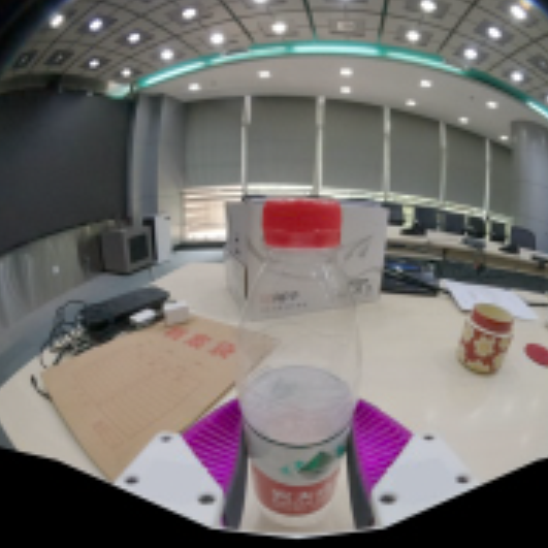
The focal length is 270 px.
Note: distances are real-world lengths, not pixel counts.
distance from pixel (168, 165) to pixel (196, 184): 0.84 metres.
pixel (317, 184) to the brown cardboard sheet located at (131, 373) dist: 5.01 metres.
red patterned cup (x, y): (490, 335)
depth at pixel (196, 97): 4.15 metres.
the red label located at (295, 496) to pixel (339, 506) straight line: 0.09 metres.
